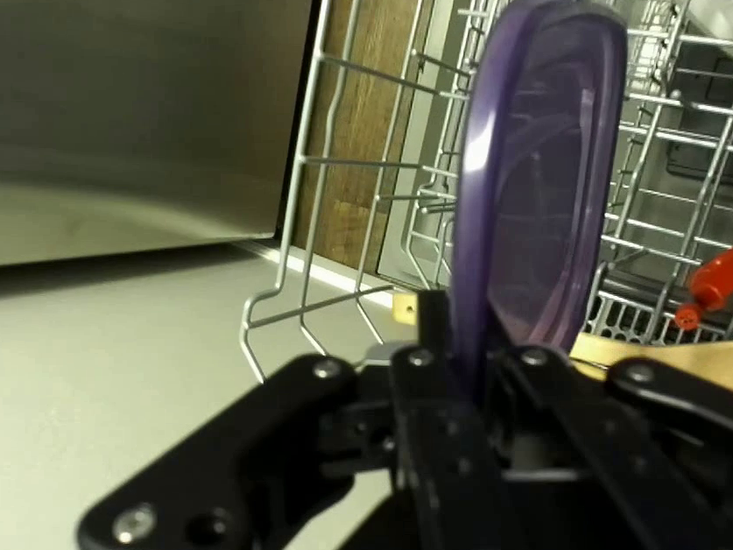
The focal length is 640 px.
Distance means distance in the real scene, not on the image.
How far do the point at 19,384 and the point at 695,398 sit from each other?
0.593 meters

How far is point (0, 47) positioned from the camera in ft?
2.134

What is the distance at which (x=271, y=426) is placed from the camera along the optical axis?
10.5 centimetres

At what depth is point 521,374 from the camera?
0.426ft

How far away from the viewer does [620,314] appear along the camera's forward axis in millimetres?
436

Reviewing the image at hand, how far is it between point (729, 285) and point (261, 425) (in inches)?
12.23

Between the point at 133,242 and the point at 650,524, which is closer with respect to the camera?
the point at 650,524

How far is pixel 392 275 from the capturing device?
3.181ft

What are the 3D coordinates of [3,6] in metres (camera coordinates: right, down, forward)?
(-0.370, -0.274, 0.640)

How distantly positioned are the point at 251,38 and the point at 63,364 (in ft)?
1.829

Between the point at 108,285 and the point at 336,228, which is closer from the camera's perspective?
the point at 108,285

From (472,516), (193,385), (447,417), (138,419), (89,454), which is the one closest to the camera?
(472,516)

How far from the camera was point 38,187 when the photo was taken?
2.416ft

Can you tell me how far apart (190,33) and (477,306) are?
81.7 centimetres

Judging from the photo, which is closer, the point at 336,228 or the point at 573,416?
the point at 573,416

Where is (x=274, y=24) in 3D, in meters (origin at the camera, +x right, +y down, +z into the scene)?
(-0.140, -0.380, 0.969)

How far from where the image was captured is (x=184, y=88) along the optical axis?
0.867m

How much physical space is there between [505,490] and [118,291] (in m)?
0.811

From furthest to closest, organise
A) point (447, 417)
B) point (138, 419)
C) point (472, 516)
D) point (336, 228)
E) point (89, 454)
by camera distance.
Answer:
point (336, 228)
point (138, 419)
point (89, 454)
point (447, 417)
point (472, 516)

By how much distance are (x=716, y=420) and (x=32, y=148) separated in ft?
2.507

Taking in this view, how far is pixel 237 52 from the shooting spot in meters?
0.926

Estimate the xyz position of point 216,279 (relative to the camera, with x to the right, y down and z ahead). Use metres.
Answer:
(-0.223, 0.007, 0.947)

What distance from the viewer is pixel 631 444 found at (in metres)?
0.097
